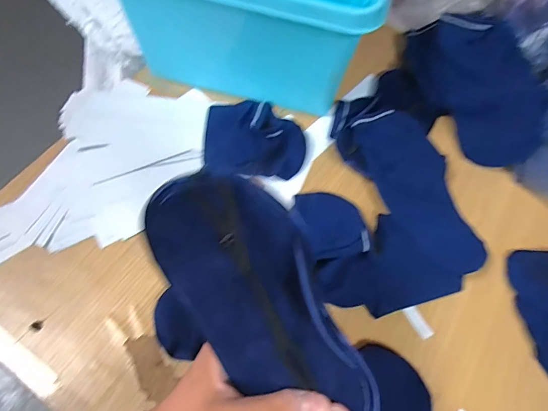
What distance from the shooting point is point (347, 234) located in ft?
1.183

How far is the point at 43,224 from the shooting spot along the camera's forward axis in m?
0.366

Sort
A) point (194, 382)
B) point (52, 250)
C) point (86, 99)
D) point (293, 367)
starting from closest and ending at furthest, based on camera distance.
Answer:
1. point (293, 367)
2. point (194, 382)
3. point (52, 250)
4. point (86, 99)

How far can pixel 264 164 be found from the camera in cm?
39.0

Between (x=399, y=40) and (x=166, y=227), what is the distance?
0.462m

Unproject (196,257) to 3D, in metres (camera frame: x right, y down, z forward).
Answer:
(-0.041, 0.028, 0.193)

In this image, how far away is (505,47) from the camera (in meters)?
0.408

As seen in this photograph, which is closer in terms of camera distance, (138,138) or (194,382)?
(194,382)

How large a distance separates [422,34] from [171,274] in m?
0.456

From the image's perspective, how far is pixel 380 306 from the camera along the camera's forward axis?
346mm

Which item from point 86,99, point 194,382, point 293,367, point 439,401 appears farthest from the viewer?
point 86,99

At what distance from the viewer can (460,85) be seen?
1.392 ft

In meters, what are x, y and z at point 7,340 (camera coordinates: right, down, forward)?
(-0.238, 0.121, 0.322)

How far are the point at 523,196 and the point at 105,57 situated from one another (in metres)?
0.634

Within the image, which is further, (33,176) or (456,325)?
(33,176)

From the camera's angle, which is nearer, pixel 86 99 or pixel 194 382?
pixel 194 382

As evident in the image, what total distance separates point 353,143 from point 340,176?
4.0cm

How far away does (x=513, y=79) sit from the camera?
402 millimetres

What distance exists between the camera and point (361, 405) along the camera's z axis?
7.92 inches

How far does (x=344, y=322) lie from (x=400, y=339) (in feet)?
0.181

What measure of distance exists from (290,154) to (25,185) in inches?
11.49

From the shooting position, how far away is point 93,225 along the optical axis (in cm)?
37.2

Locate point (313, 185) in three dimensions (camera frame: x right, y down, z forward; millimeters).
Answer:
(45, -23, 409)
